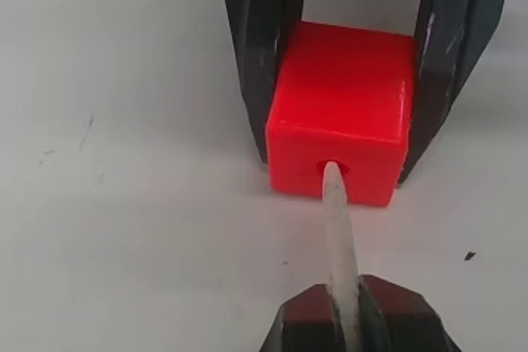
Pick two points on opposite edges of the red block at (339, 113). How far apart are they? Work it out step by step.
Physical size ≈ 2.9 cm
Edges: (271, 104), (410, 123)
Size in the image = √((410 − 271)² + (123 − 104)²) = 140 px
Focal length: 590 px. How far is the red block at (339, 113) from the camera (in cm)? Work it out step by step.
Depth = focal length × physical size / size in the image = 590 × 2.9 / 140 = 12.2 cm
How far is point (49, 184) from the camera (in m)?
0.15
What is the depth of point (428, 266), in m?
0.13
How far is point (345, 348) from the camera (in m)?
0.07
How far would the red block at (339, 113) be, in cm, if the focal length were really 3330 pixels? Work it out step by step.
Depth = focal length × physical size / size in the image = 3330 × 2.9 / 140 = 69.0 cm
